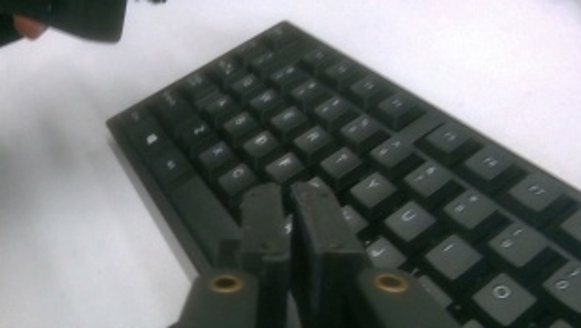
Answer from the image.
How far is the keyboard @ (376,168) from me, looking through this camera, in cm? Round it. About 17 cm.
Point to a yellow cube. No yellow cube in view, so I can't say.
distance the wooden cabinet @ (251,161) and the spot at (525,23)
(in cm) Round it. This image doesn't seem to have a wooden cabinet in it.
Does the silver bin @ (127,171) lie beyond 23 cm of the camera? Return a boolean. This photo doesn't show any silver bin.
